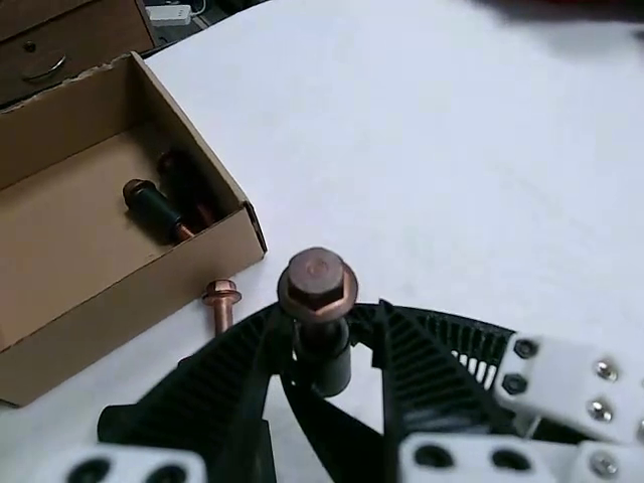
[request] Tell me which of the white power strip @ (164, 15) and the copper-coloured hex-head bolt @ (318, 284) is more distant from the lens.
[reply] the white power strip
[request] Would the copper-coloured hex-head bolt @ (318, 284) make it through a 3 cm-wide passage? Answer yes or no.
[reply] yes
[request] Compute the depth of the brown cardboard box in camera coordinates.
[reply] 27.0 cm
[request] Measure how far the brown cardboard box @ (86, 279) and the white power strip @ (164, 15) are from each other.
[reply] 183.5 cm
